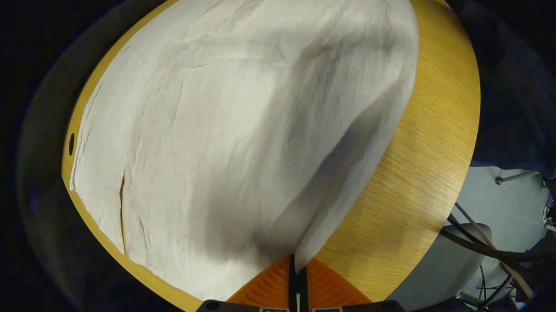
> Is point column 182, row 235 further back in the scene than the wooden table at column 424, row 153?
yes
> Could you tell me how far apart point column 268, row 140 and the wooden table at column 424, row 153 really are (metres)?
That's roughly 0.121 meters.
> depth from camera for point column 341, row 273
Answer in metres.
It's about 0.129 meters away.
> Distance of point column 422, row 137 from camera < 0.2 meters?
yes
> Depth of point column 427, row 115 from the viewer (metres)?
Close to 0.115 meters.
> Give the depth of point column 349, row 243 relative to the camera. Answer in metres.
It's 0.128 meters away.
